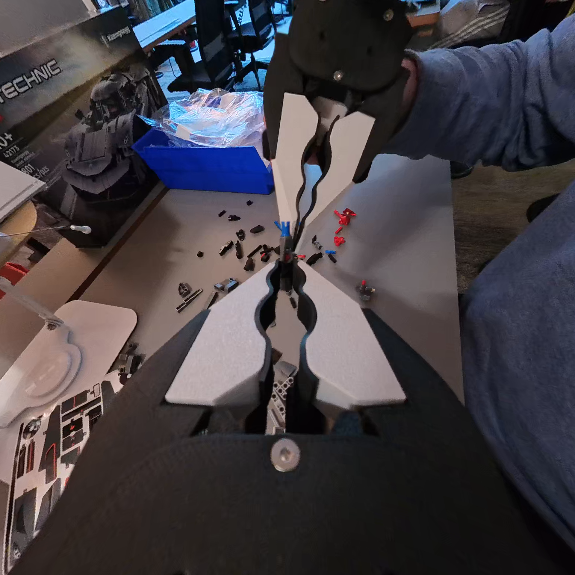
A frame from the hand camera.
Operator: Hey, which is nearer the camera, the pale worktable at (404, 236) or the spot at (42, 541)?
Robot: the spot at (42, 541)
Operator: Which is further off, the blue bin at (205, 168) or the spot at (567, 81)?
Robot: the blue bin at (205, 168)
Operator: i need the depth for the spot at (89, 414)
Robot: 11.8 inches
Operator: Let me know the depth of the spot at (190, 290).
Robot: 15.3 inches
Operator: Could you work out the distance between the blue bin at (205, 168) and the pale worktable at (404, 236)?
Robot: 15.2 inches
